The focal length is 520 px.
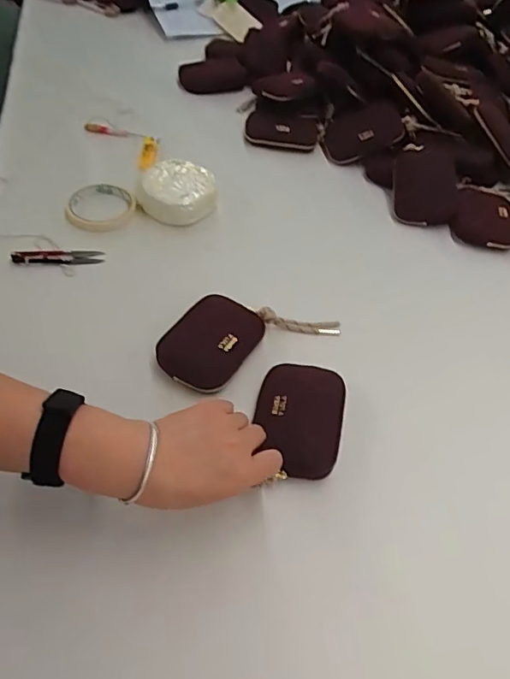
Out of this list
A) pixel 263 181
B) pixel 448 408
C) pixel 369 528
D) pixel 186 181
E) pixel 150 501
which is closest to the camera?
pixel 150 501

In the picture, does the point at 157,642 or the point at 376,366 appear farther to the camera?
the point at 376,366

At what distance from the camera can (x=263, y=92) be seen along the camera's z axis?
87.3 centimetres

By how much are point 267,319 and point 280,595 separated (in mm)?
287

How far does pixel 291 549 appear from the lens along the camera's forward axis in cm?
52.5

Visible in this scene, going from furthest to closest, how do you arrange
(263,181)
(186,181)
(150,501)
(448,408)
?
(263,181) > (186,181) > (448,408) > (150,501)

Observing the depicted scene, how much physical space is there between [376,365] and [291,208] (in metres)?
0.371

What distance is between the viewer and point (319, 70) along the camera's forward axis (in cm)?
88.2

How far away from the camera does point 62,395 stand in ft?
1.315

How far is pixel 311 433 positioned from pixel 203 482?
0.140 m

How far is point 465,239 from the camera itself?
2.408 feet

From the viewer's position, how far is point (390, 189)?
795 mm

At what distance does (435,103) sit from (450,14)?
30.6 cm

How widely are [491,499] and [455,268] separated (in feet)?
1.128

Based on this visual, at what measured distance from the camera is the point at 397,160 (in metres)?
0.797

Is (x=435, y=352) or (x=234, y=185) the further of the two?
(x=234, y=185)

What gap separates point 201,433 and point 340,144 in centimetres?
60.8

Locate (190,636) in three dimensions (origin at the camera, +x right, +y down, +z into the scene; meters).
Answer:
(-0.064, 0.295, 0.520)

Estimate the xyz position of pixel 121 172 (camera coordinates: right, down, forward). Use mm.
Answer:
(-214, -270, 843)

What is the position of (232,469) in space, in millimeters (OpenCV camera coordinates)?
(-17, 99, 398)

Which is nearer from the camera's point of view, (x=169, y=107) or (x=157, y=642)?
(x=157, y=642)

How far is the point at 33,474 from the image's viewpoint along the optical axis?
384 millimetres

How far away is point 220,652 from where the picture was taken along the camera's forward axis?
0.516 m
